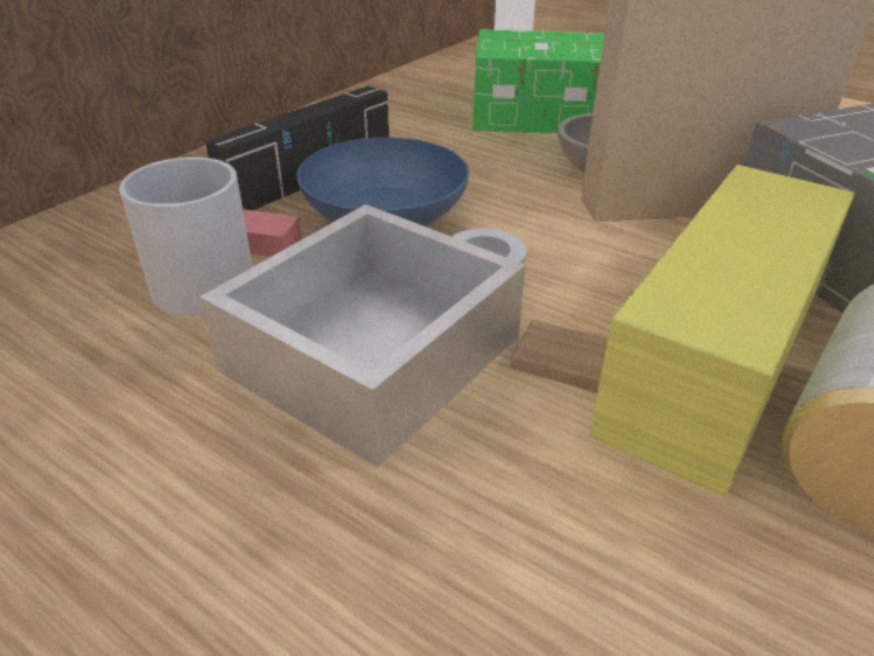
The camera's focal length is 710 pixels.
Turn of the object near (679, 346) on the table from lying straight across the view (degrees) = 56
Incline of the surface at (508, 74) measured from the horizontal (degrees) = 90
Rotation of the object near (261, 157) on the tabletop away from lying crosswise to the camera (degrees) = 48
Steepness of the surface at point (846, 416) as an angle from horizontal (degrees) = 90
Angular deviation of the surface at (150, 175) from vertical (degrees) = 1
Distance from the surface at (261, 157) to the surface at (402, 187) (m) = 0.109
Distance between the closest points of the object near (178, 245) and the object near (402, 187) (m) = 0.054
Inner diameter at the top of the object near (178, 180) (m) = 0.058
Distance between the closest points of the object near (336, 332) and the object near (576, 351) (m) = 0.005
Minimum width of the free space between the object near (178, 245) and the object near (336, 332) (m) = 0.041
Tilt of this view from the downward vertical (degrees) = 53
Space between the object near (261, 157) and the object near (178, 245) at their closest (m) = 0.058
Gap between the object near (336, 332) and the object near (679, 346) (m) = 0.067
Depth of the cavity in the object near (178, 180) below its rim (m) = 0.065
